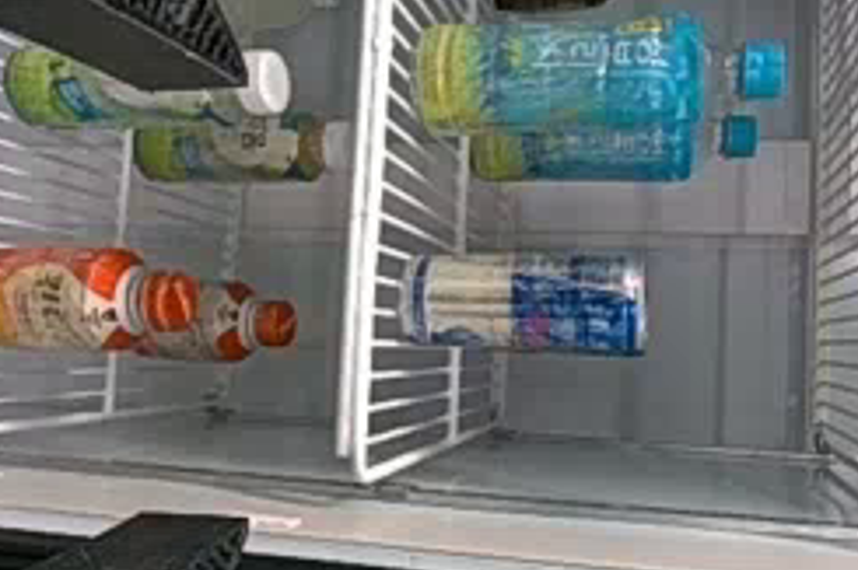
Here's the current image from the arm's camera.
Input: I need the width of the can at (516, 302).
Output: 0.05 m
